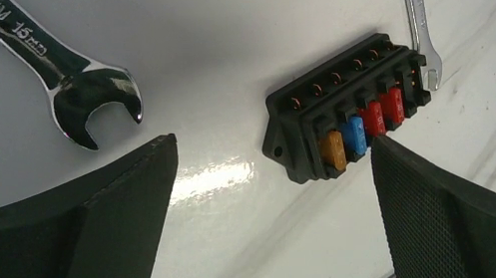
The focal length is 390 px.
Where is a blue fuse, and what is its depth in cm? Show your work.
Position in the image: (354, 136)
Opposite edges: (350, 118), (357, 153)
Size in the image = sqrt((357 - 350)**2 + (153 - 118)**2) = 36 px
Actual size ~ 1.9 cm
Depth = focal length * actual size / size in the image = 390 * 1.9 / 36 = 20.6 cm
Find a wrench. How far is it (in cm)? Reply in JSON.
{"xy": [79, 83], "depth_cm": 13.8}
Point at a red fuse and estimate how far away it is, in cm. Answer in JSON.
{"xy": [391, 100], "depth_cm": 20.9}
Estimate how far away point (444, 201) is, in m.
0.09
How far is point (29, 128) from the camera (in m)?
0.13
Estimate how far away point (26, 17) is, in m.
0.13
